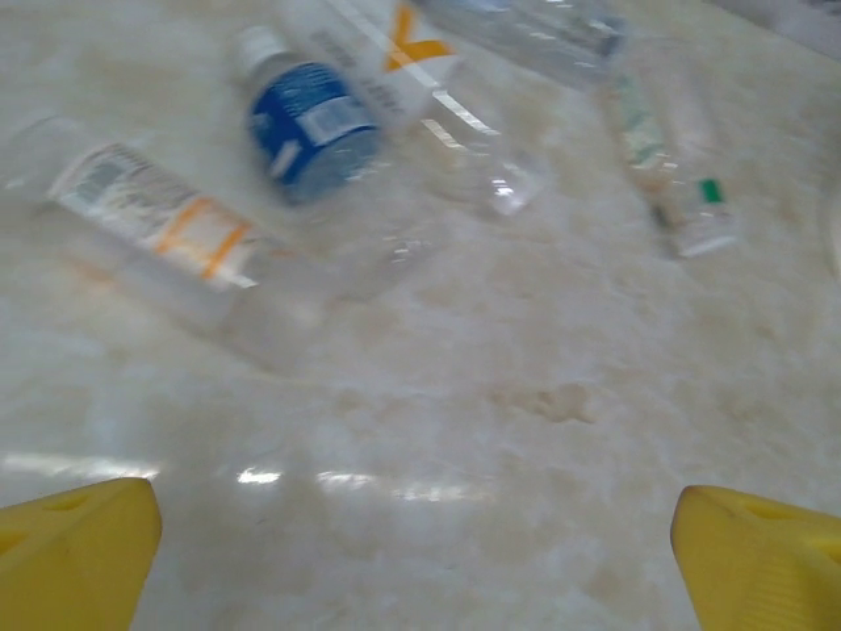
<question>If the orange-striped bottle @ <172, 230> were pushed directly away from the centre of the photo, which way would it move in the image, right or left?</question>
<answer>left</answer>
<question>If two balls were rolled at equal speed straight from the camera, one to the green-capped bottle @ <677, 184> and one to the orange-striped bottle @ <172, 230>, which object would be hit later, the green-capped bottle @ <677, 184> or the orange-striped bottle @ <172, 230>?</question>
<answer>the green-capped bottle</answer>
<question>If this image were a map with north pointing up, which of the orange-striped bottle @ <172, 230> or the orange-marked bottle @ <434, 92> would lie further north?</question>
<answer>the orange-marked bottle</answer>
<question>If a laser pointer's dot moved from the green-capped bottle @ <677, 184> to the orange-striped bottle @ <172, 230> on a screen displaying this picture, would it travel left or right?</question>
<answer>left</answer>
<question>If the blue-labelled bottle @ <309, 132> is towed to the left on screen, is it being pulled toward the green-capped bottle @ <677, 184>?</question>
<answer>no</answer>
<question>To push the blue-labelled bottle @ <309, 132> toward the gripper, which side of it should your hand go on, right or left, as seen from the camera?</question>
<answer>left</answer>
